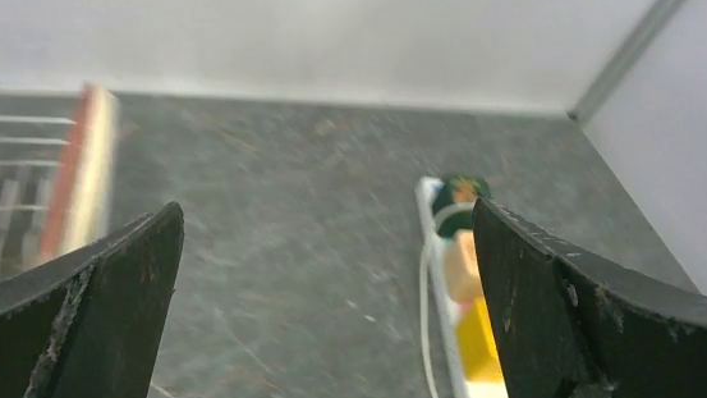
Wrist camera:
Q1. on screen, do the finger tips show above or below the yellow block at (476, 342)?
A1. above

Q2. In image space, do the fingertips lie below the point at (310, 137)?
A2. yes

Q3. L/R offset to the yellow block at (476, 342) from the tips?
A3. 143mm right

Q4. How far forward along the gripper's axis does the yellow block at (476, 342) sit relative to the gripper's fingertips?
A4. approx. 91mm

